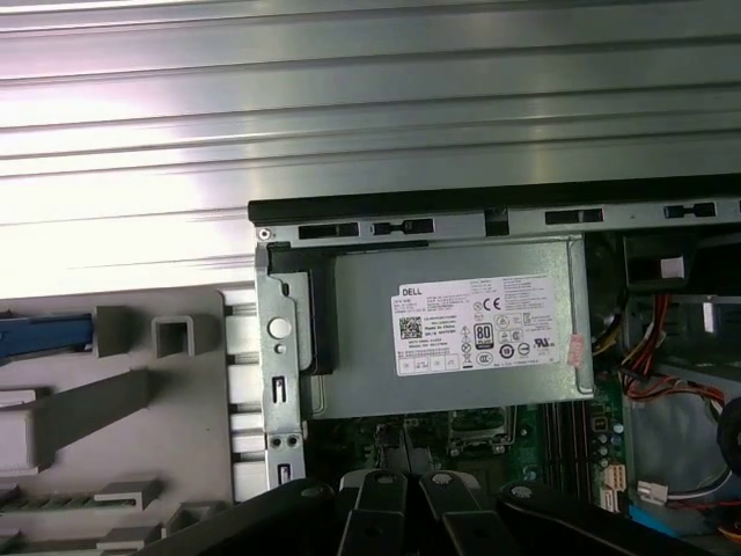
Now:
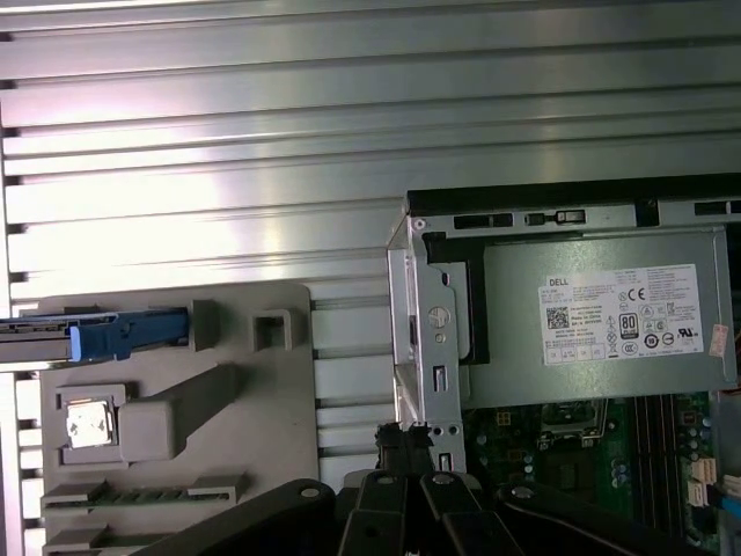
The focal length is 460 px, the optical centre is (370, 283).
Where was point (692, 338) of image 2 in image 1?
[549, 348]
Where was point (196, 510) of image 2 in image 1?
[108, 515]
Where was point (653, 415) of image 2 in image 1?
[564, 421]
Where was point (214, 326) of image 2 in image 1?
[126, 331]
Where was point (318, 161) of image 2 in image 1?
[233, 167]
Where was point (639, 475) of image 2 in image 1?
[551, 482]
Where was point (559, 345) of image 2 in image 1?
[412, 356]
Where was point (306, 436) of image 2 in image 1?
[218, 441]
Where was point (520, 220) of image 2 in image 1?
[366, 230]
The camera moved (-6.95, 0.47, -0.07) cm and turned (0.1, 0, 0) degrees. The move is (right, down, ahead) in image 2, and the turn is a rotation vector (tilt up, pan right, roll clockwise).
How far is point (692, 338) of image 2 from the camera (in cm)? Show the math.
Match in image 1: (549, 348)
Lens distortion: small
With the camera's turn undone = (549, 348) rotated by (-0.1, 0, 0) degrees = (549, 349)
Disparity in x = 549 - 692 = -143 px
Pixels from centre = 549 - 370 = 179 px
Depth = (focal length · move right - pixels from centre · move ahead) / disparity = (460 · (-6.95) - 179 · (-0.07)) / (-143) = (-3197 - (-12.53)) / (-143) = -3184.47 / (-143) = 22.3 cm
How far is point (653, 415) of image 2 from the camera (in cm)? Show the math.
Match in image 1: (564, 421)
Lens distortion: small
With the camera's turn undone = (564, 421) rotated by (-0.1, 0, 0) degrees = (564, 422)
Disparity in x = 564 - 653 = -89 px
Pixels from centre = 564 - 370 = 194 px
Depth = (focal length · move right - pixels from centre · move ahead) / disparity = (460 · (-6.95) - 194 · (-0.07)) / (-89) = (-3197 - (-13.58)) / (-89) = -3183.42 / (-89) = 35.8 cm
